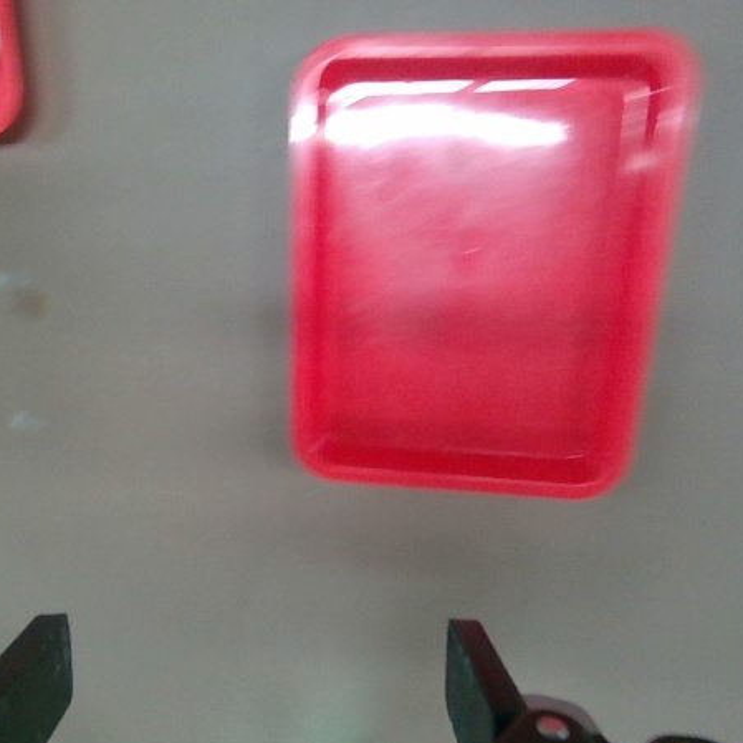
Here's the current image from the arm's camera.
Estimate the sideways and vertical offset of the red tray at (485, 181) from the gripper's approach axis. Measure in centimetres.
14.6 cm right, 18.5 cm up.
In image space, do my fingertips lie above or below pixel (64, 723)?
Above.
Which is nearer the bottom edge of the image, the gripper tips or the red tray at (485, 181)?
The gripper tips.
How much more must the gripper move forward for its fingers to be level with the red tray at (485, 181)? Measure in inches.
13.1 in.
